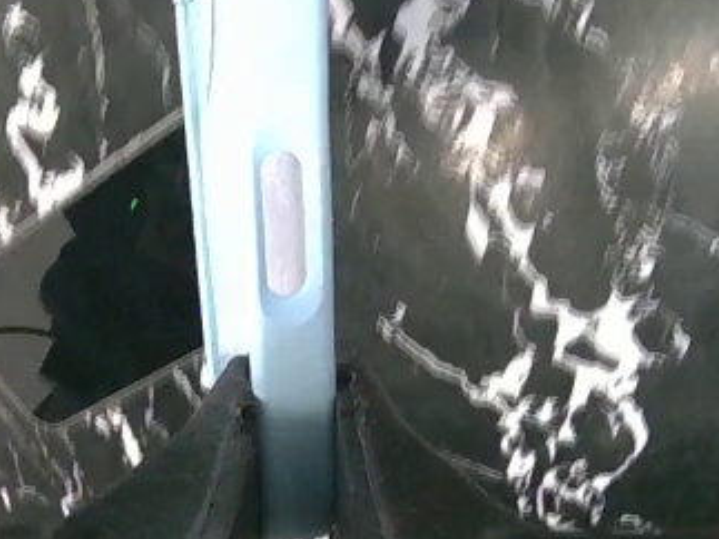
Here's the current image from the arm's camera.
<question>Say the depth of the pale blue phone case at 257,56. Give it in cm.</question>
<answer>10.6 centimeters.</answer>
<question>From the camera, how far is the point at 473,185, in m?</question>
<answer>0.267 meters.</answer>
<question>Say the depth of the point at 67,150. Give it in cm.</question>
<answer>28.9 centimeters.</answer>
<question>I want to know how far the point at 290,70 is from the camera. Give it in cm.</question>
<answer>10.7 centimeters.</answer>
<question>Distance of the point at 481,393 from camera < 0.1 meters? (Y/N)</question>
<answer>N.</answer>
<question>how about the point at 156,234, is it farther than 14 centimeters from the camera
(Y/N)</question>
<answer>Y.</answer>
